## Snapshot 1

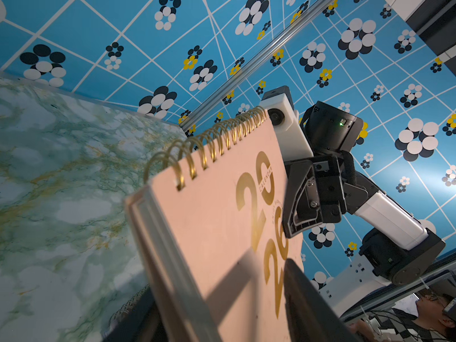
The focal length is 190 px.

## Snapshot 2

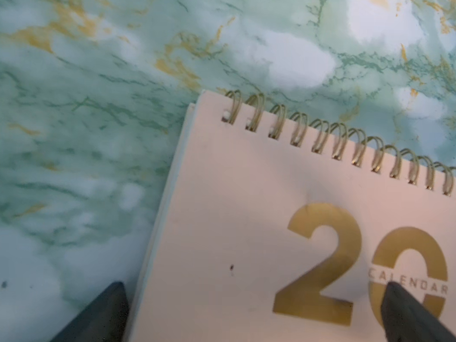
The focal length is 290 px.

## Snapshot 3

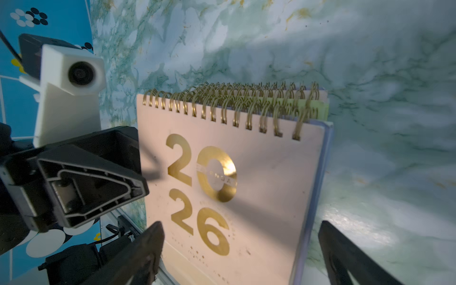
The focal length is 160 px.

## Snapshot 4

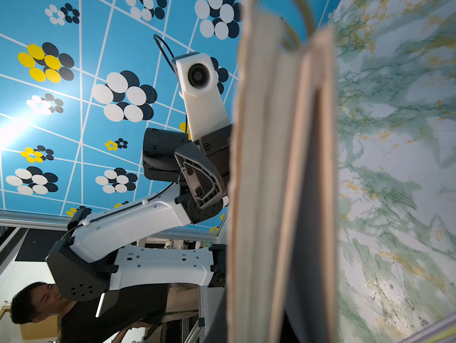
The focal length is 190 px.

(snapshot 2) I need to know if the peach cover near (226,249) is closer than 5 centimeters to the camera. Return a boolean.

false

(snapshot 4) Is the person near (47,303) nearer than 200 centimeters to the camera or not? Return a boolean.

true

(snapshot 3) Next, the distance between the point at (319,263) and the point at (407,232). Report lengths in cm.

7.4 centimeters

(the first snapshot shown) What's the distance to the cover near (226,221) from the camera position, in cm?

8.4 centimeters

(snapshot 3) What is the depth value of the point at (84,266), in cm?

31.4 centimeters

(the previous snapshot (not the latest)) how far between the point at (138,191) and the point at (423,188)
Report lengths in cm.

21.0 centimeters

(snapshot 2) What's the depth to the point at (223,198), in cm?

9.8 centimeters

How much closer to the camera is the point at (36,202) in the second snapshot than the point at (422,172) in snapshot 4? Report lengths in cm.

12.9 centimeters

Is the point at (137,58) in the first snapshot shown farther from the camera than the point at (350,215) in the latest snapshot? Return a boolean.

true

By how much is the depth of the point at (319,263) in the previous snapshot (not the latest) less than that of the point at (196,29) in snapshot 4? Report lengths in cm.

31.9 centimeters

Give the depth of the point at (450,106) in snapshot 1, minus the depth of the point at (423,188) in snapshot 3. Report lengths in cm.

57.2 centimeters

